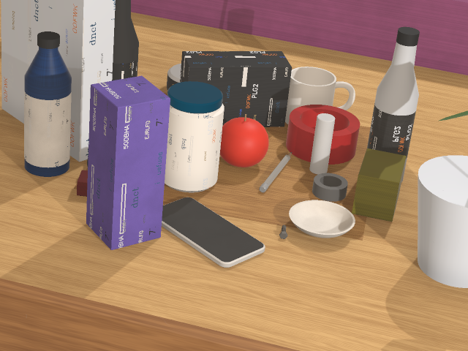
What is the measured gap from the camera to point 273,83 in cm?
172.6

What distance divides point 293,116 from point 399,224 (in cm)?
26.1

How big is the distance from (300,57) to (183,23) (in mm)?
248

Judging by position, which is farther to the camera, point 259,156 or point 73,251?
point 259,156

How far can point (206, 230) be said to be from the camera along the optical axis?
145.9 cm

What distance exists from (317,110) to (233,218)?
299 mm

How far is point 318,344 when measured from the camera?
1.281 metres

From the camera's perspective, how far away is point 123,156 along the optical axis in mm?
1355

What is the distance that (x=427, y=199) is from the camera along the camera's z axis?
1.373 metres

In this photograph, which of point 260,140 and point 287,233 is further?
point 260,140

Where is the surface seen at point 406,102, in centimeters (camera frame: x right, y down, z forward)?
(24.3, -10.3, 156.4)

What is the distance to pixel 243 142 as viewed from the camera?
1.594 metres

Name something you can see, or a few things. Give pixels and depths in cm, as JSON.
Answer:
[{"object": "phone", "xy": [209, 232], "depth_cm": 145.5}, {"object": "bottle", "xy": [47, 110], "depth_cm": 151.1}]

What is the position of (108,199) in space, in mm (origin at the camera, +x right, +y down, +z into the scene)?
(-156, 31, 1389)

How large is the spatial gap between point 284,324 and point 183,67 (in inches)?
22.02

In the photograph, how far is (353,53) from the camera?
2.066 m

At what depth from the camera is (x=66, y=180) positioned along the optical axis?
5.108ft

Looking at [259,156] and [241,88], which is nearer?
[259,156]
